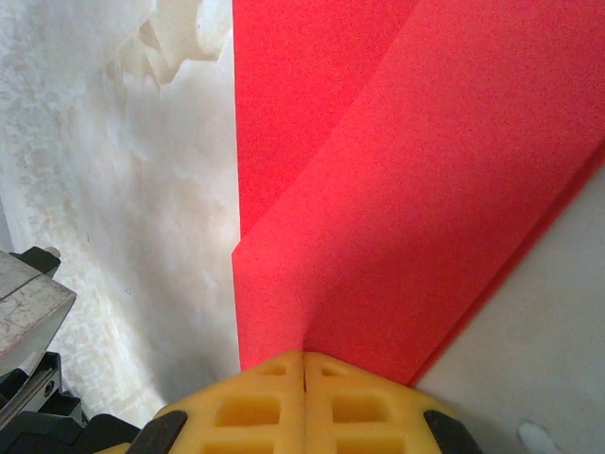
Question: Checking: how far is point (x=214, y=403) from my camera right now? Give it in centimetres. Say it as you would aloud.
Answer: seven centimetres

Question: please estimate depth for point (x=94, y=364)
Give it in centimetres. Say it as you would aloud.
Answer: twenty-nine centimetres

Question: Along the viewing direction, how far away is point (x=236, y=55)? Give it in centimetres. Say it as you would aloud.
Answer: nine centimetres

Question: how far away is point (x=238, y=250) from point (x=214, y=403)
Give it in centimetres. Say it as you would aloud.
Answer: four centimetres

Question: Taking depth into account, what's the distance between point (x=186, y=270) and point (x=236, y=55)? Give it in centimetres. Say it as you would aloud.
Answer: eight centimetres

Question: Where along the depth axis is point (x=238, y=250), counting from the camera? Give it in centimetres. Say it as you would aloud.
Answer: ten centimetres

